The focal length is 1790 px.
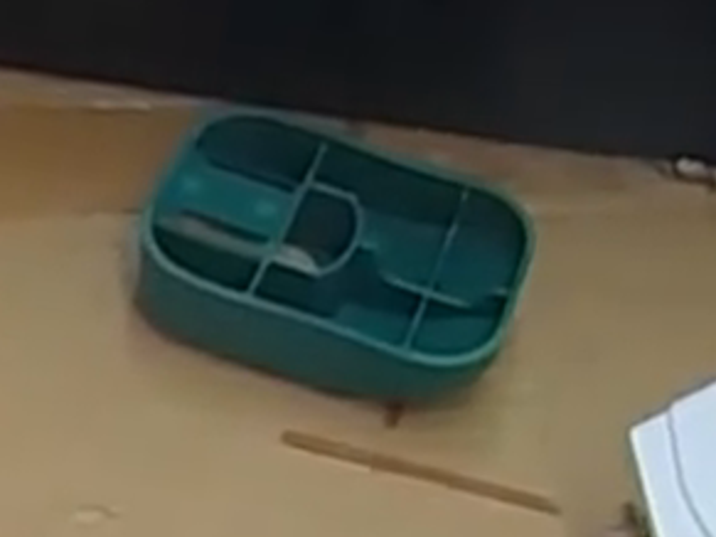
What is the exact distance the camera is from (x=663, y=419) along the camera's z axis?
0.39 m

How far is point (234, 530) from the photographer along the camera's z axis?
0.41 metres

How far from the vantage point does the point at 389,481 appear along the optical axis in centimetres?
42.6

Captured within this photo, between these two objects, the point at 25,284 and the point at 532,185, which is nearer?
the point at 25,284

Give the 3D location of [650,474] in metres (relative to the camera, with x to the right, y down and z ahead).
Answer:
(0.063, 0.044, 0.387)

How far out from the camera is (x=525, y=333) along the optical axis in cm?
46.1

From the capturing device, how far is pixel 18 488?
40.7 cm

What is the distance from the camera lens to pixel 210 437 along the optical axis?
0.43 m

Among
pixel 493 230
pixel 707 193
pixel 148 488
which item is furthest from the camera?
pixel 707 193

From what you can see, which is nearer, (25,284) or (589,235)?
(25,284)

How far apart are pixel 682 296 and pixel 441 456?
0.322 feet

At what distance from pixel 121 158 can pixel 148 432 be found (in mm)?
89

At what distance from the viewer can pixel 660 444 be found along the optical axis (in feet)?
1.28

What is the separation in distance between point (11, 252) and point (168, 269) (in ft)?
0.16

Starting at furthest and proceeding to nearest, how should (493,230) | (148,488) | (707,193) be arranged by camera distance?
(707,193) → (493,230) → (148,488)

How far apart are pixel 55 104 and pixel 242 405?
0.11m

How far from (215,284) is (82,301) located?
1.52 inches

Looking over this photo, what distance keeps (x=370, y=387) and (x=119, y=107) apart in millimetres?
119

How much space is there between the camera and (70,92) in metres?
0.50

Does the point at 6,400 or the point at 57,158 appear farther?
the point at 57,158

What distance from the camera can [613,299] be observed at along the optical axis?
1.609 ft

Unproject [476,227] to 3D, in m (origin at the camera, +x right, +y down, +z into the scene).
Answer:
(0.031, -0.011, 0.467)

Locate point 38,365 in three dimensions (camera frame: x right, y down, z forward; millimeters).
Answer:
(-77, 23, 433)
